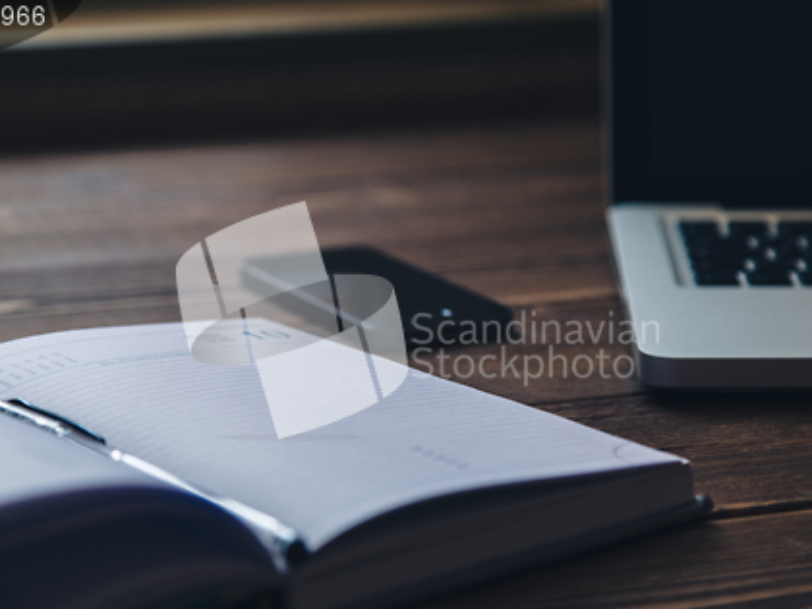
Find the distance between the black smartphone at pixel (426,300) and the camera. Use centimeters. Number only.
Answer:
62.0
